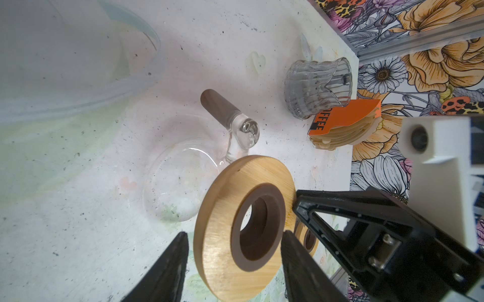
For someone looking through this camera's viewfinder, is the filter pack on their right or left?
right
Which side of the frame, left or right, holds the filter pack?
right
